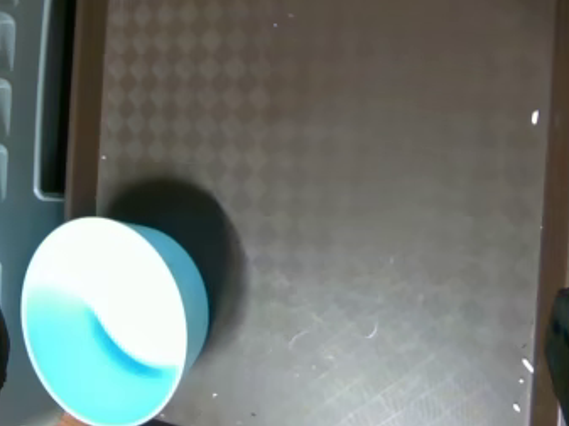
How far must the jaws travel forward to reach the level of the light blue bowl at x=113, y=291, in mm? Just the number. 216
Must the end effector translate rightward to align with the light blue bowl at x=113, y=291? no
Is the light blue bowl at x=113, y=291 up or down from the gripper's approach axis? down
